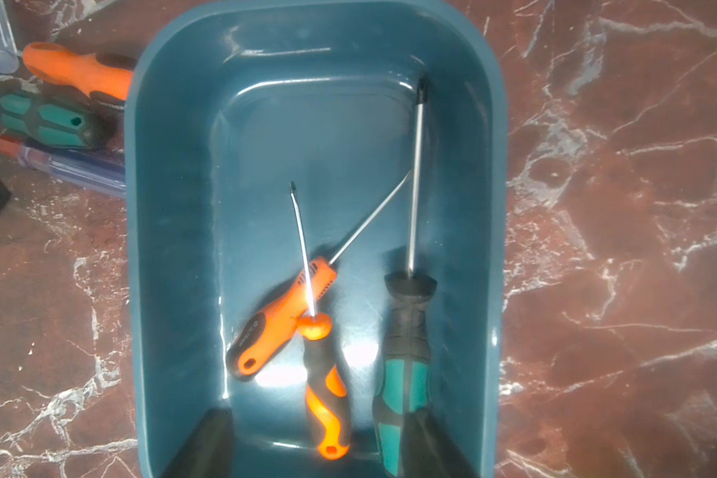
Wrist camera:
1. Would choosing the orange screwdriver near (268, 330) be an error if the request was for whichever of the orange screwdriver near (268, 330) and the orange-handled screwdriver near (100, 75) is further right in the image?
no
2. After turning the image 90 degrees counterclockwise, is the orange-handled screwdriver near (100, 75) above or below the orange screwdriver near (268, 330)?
below
